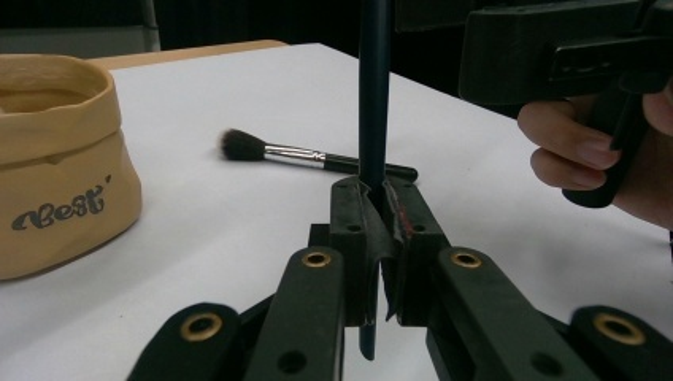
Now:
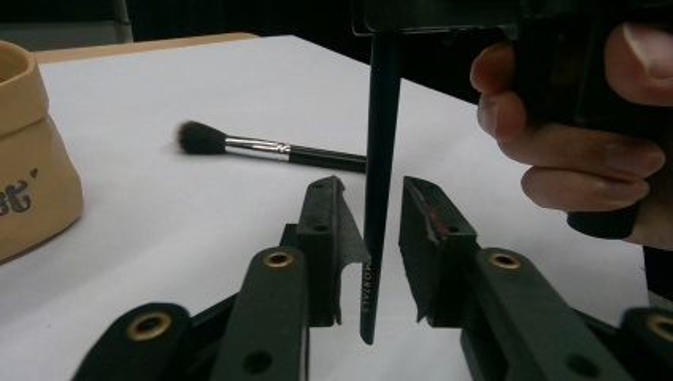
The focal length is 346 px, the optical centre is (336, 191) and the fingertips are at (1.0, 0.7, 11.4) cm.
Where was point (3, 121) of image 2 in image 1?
[89, 134]
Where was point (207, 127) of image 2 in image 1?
[247, 135]
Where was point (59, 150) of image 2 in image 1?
[126, 159]
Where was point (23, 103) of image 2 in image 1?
[102, 118]
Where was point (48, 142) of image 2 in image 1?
[119, 152]
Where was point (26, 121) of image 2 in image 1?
[103, 134]
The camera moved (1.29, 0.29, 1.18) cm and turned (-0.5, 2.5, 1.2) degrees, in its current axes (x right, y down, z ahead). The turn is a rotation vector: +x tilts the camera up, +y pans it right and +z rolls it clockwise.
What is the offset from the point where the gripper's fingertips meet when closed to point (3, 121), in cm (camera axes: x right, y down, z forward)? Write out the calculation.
Match in image 1: (89, 134)
Lens distortion: small
Without the rotation = (89, 134) rotated by (0.5, -2.5, -1.2) degrees = (64, 134)
Disparity in x = 64 - 3 = 61 px
Pixels from centre = 64 - 336 = -272 px
Depth = (focal length * move right - pixels from centre * move ahead) / disparity = (346 * 1.29 - (-272) * 1.18) / 61 = (446.34 - (-320.96)) / 61 = 767.3 / 61 = 12.6 cm
Right of the camera = (x - centre x) * depth / focal length = (3 - 336) * 12.6 / 346 = -12.1 cm
Down from the camera = (y - centre y) * depth / focal length = (121 - 191) * 12.6 / 346 = -2.5 cm
Offset = (right, down, depth) - fingertips = (-12.1, -2.5, 12.6) - (1.0, 0.7, 11.4) = (-13.1, -3.2, 1.2) cm
Between the fingers? no
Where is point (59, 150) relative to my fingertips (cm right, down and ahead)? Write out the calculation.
Match in image 1: (126, 159)
Lens distortion: small
Without the rotation = (126, 159) rotated by (0.5, -2.5, -1.2) degrees = (104, 160)
Disparity in x = 104 - 59 = 45 px
Pixels from centre = 104 - 336 = -232 px
Depth = (focal length * move right - pixels from centre * move ahead) / disparity = (346 * 1.29 - (-232) * 1.18) / 45 = (446.34 - (-273.76)) / 45 = 720.1 / 45 = 16.0 cm
Right of the camera ≈ -13.0 cm
Down from the camera ≈ -1.9 cm
Offset = (right, down, depth) - fingertips = (-13.0, -1.9, 16.0) - (1.0, 0.7, 11.4) = (-14.0, -2.6, 4.6) cm
Between the fingers? no
